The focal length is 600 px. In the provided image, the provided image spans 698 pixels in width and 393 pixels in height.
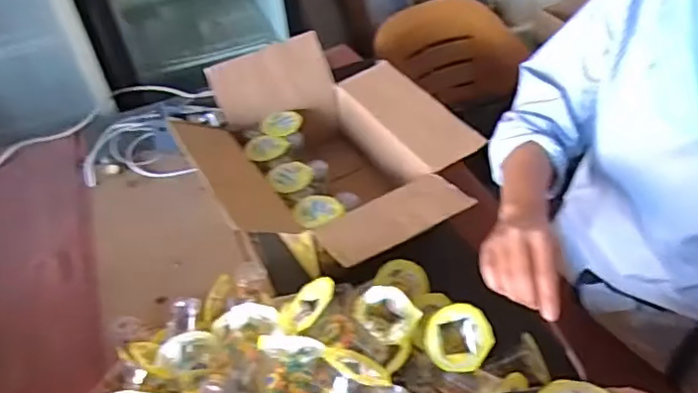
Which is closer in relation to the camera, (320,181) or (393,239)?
(393,239)

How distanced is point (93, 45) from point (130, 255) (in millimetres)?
604

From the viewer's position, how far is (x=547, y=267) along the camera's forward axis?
0.532 metres

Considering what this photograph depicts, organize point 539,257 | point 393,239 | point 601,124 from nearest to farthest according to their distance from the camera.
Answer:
point 539,257 → point 601,124 → point 393,239

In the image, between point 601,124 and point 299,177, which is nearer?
point 601,124

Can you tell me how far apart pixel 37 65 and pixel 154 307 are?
722 millimetres

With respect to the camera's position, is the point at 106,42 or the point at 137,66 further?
the point at 137,66

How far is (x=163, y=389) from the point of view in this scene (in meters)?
0.786

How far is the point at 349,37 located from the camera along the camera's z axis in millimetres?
2032

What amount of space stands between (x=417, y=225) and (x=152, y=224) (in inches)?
21.13

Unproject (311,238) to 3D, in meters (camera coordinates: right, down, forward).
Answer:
(-0.058, 0.066, 0.927)

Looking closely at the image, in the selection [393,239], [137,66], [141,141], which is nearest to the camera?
[393,239]

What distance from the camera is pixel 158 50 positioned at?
64.46 inches

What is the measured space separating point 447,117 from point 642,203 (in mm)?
441

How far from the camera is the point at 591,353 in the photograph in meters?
0.900

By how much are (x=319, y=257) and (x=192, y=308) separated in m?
0.211

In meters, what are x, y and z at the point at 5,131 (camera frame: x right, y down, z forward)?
(-0.781, -0.148, 1.359)

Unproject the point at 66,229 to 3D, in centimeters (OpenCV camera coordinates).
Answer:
(-53.9, 6.3, 113.9)

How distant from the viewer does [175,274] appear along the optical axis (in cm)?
104.1

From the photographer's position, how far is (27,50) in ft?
4.432

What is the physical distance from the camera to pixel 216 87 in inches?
43.65

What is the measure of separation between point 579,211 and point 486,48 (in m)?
0.965

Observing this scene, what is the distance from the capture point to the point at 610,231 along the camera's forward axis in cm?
73.3
